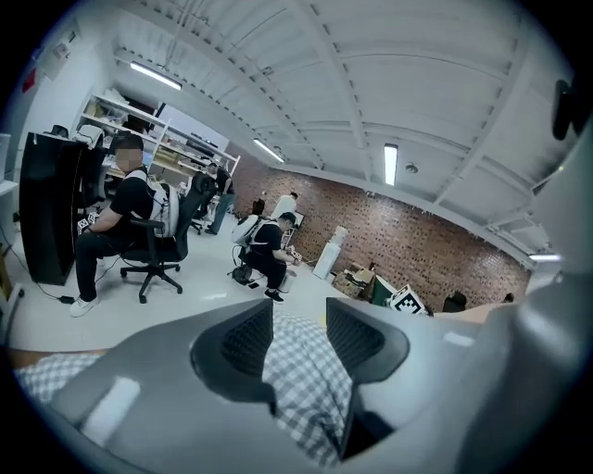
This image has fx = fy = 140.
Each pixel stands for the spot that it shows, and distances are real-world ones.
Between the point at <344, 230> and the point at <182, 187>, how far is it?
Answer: approximately 340.5 centimeters
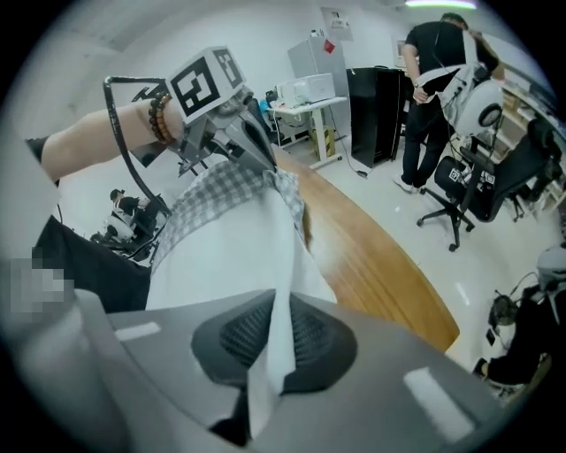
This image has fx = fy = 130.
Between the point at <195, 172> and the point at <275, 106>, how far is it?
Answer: approximately 142.0 centimeters
